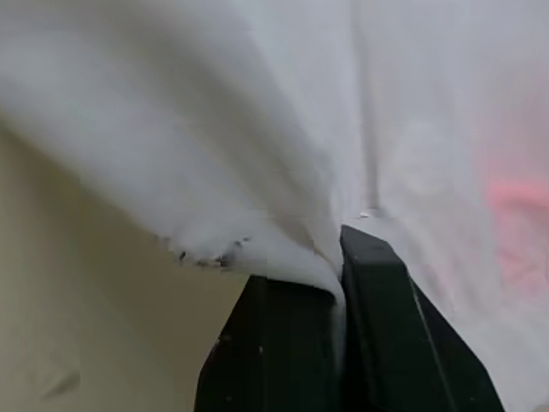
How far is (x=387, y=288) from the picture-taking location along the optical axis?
2.76 inches

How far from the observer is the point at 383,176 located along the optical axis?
0.367 feet

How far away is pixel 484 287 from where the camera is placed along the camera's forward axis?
12.3 centimetres

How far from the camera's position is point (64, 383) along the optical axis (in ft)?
0.338

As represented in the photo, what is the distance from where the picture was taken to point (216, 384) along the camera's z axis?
0.062 metres

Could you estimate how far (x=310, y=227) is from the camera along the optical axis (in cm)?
8.2

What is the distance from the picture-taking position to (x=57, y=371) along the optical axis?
0.339ft
